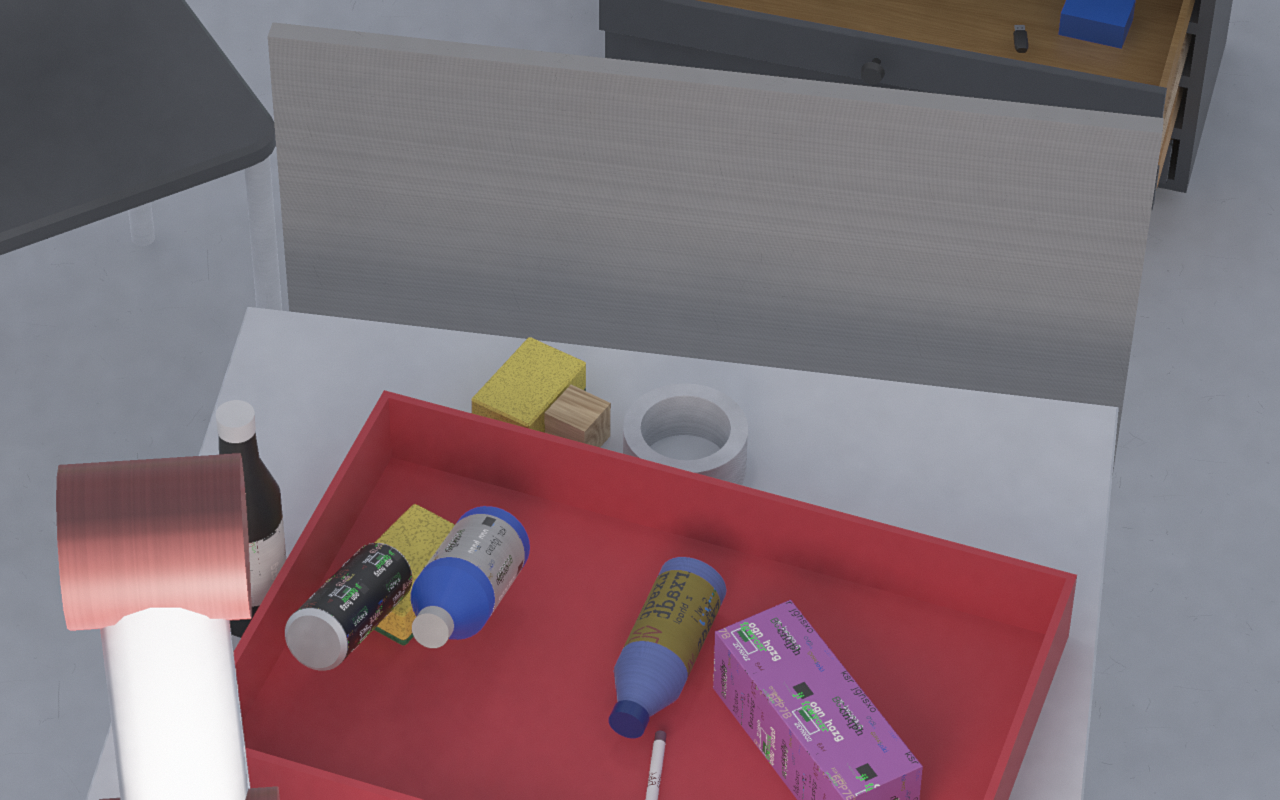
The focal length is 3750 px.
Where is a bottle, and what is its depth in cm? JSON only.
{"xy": [468, 576], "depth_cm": 292.6}
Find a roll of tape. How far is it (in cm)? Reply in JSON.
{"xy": [692, 419], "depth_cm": 319.5}
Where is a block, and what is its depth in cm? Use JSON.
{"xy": [579, 417], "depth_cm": 316.6}
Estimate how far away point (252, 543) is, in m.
2.96
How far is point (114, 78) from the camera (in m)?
3.99
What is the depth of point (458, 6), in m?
4.80
